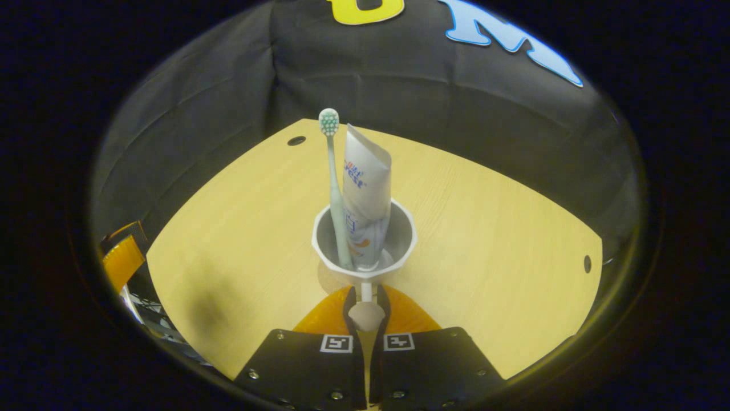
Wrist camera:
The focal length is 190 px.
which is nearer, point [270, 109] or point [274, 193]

Going with point [274, 193].

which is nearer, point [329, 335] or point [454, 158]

Going with point [329, 335].

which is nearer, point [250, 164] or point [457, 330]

Going with point [457, 330].

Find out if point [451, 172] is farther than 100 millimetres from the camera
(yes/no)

yes

